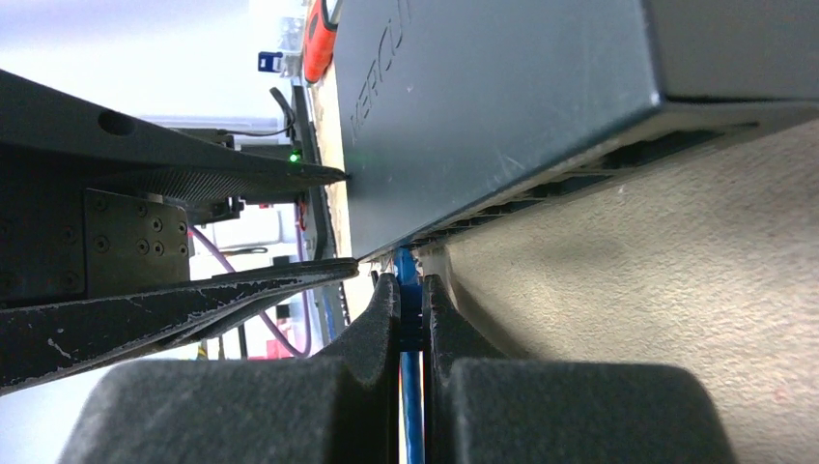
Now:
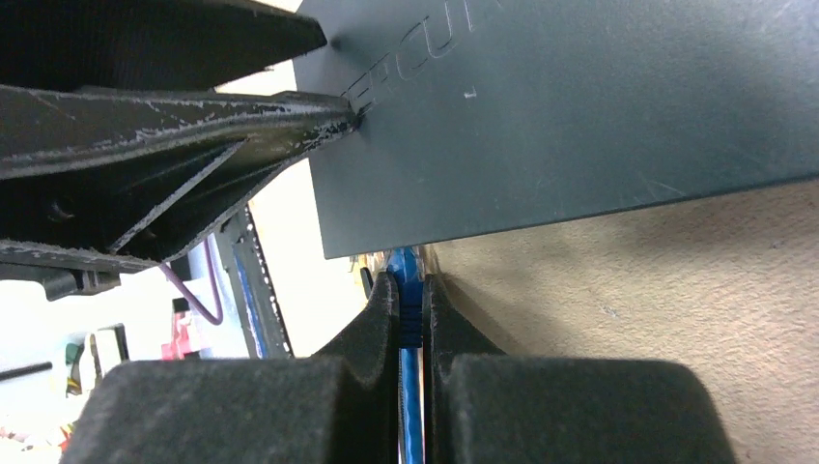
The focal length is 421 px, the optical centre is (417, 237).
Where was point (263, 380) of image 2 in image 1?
on the gripper
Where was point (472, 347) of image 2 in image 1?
on the gripper
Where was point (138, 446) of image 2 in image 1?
on the gripper
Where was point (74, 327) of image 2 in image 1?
hidden
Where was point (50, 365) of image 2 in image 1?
hidden
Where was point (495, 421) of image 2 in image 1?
on the gripper
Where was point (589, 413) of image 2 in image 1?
on the gripper
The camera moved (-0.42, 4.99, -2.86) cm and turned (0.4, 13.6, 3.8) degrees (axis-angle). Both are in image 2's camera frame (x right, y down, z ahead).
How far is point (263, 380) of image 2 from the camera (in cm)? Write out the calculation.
In image 1: it moves with the camera, so can't triangulate
Estimated depth ≈ 3.3 cm
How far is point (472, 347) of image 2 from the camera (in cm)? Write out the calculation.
In image 1: it moves with the camera, so can't triangulate
Estimated depth ≈ 8.3 cm
